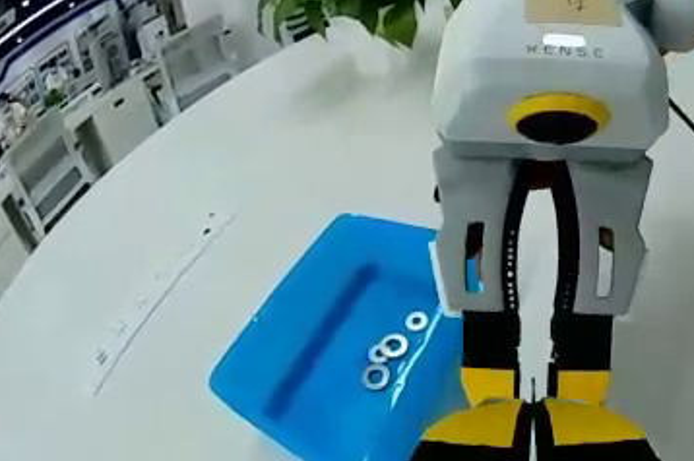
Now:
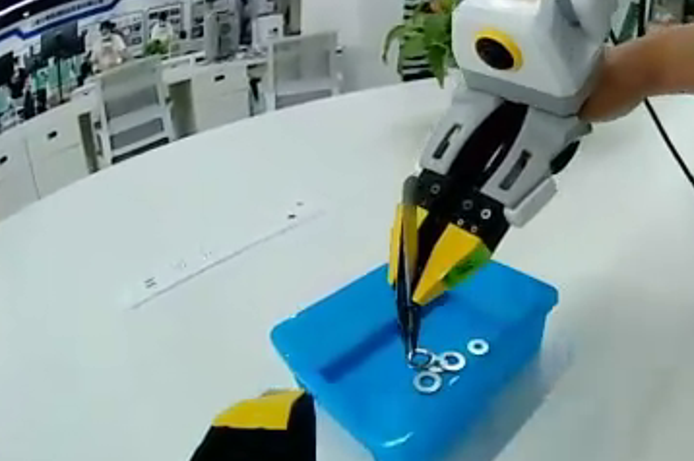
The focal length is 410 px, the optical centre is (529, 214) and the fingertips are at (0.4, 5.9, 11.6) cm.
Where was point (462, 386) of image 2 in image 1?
[415, 371]
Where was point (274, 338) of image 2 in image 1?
[214, 384]
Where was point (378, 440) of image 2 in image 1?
out of view
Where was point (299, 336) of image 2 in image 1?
[239, 371]
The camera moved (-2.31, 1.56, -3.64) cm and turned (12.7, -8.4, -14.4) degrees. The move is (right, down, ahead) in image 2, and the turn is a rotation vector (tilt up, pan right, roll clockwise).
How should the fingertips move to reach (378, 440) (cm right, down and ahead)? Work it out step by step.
Same point in image 1: out of view, so can't triangulate
Estimated depth ≈ 16.4 cm
Right of the camera ≈ -7.2 cm
Down from the camera ≈ 10.8 cm
Offset = (right, down, depth) - fingertips = (-7.2, 10.8, 16.4) - (0.4, 5.9, 11.6) = (-7.6, 4.9, 4.8) cm
Between the fingers? no
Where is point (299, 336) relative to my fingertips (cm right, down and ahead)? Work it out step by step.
Same point in image 1: (239, 371)
Lens distortion: significant, but it mostly cancels in the depth
With the camera's turn undone = (239, 371) rotated by (-12.7, 8.4, 14.4) degrees = (260, 390)
Parallax in y = 390 - 336 = 54 px
Pixels from centre = 390 - 214 = 176 px
Depth = (focal length × move down - pixels from centre × move ahead) / parallax = (410 × 1.56 - 176 × (-3.64)) / 54 = (639.6 - (-640.64)) / 54 = 1280.24 / 54 = 23.7 cm
Right of the camera ≈ -15.6 cm
Down from the camera ≈ 8.2 cm
Offset = (right, down, depth) - fingertips = (-15.6, 8.2, 23.7) - (0.4, 5.9, 11.6) = (-16.0, 2.3, 12.1) cm
Between the fingers? no
